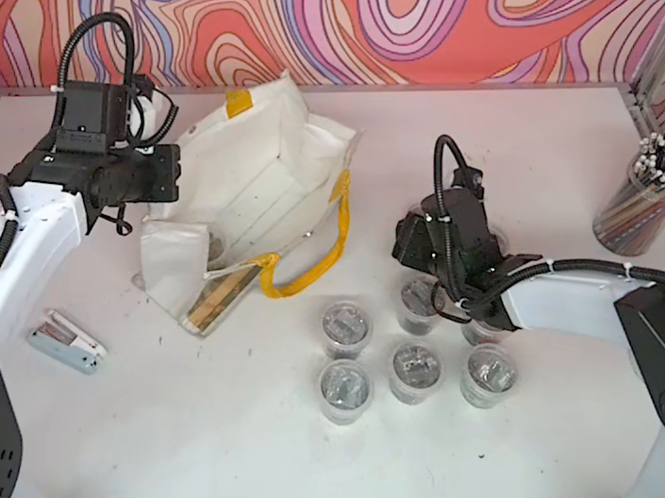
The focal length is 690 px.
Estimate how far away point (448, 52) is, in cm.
121.2
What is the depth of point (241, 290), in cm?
97.0
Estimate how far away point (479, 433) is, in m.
0.86
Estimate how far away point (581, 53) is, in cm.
122.1
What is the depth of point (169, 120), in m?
0.75
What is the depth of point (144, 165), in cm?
76.0
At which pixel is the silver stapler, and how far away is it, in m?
(61, 340), 0.905 m
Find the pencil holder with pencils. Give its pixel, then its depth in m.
(637, 214), 0.953 m
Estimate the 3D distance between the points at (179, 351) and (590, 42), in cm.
85.3
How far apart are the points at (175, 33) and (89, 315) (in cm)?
48.8
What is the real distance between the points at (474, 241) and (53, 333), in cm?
55.4
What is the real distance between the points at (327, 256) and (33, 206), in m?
0.49
